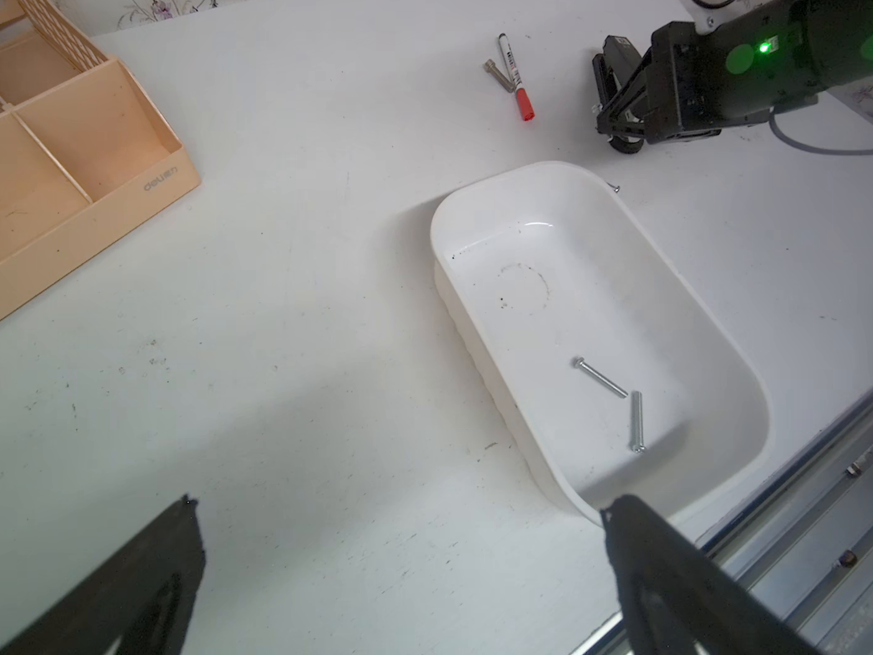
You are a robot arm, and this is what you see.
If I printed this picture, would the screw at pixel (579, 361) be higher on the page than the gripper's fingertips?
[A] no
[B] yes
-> B
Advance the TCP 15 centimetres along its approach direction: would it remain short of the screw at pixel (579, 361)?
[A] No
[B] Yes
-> B
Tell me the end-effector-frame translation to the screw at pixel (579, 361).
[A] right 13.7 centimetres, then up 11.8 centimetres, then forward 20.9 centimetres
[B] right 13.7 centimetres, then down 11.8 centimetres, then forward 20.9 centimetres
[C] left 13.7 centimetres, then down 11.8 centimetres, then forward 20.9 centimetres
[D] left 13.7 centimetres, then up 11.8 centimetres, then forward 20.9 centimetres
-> B
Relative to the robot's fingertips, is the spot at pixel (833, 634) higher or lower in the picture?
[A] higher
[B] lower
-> B
